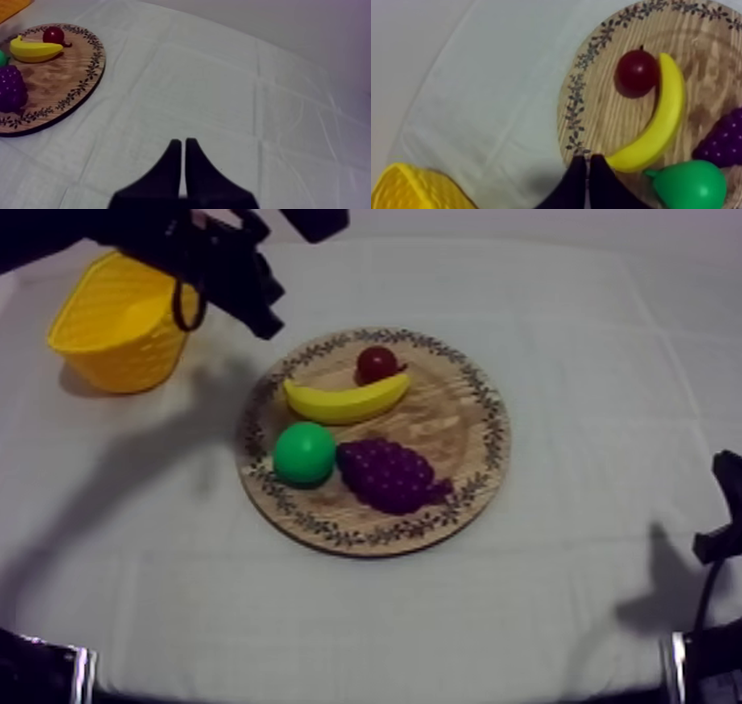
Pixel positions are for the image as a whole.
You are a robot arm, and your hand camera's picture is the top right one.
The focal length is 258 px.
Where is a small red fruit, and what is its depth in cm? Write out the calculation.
Pixel: (636, 71)
Opposite edges: (631, 51), (641, 96)
Size in the image = sqrt((641 - 631)^2 + (96 - 51)^2) = 46 px
Actual size: about 5.5 cm
Depth = focal length * actual size / size in the image = 258 * 5.5 / 46 = 30.8 cm
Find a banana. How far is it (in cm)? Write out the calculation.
Pixel: (663, 114)
Opposite edges: (625, 172), (680, 69)
Size in the image = sqrt((680 - 625)^2 + (172 - 69)^2) = 117 px
Actual size: about 13.7 cm
Depth = focal length * actual size / size in the image = 258 * 13.7 / 117 = 30.2 cm
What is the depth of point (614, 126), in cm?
32.1
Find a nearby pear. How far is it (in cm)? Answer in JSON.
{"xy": [688, 191], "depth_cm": 23.9}
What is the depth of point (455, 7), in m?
0.396
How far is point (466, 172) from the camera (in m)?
0.371
